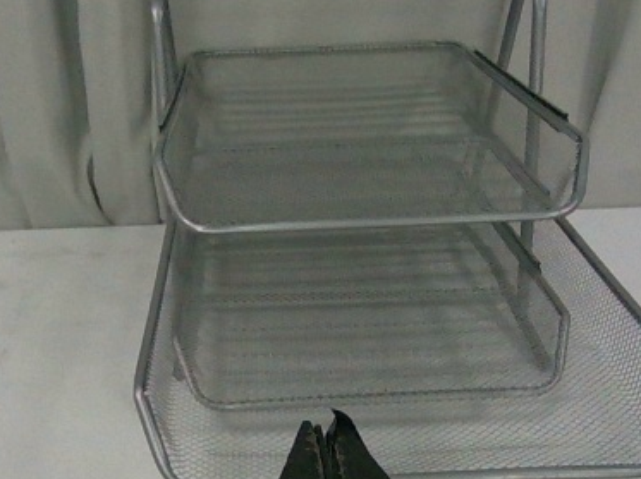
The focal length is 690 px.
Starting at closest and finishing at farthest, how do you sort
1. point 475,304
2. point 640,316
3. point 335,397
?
point 640,316, point 335,397, point 475,304

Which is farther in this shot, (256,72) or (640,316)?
(256,72)

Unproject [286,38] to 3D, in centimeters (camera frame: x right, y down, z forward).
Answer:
(-3.4, -19.1, 66.5)

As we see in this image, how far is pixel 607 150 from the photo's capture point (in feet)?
2.45

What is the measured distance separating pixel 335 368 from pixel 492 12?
0.37 metres

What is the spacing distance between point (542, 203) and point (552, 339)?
0.09 metres

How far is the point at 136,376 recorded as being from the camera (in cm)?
31.6

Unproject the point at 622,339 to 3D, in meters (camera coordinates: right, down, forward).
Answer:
(0.158, 0.053, 0.377)

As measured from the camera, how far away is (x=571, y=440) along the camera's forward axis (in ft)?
1.11

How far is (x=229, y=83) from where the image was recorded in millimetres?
676

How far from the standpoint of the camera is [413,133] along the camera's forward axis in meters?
0.72

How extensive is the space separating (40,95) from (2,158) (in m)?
0.10

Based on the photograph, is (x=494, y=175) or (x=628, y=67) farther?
(x=628, y=67)

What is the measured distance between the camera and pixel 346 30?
668mm

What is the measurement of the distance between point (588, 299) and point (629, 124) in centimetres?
38.1

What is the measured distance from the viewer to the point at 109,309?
1.966 feet

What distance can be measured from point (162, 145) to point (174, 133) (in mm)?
45

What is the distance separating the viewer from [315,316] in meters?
0.60

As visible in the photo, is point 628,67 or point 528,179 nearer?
point 528,179

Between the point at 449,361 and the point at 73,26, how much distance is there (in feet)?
1.50

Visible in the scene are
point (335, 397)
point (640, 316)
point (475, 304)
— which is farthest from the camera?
point (475, 304)

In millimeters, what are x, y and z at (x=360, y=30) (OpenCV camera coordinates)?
(35, -198, 669)

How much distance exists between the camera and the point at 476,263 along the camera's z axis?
683 millimetres
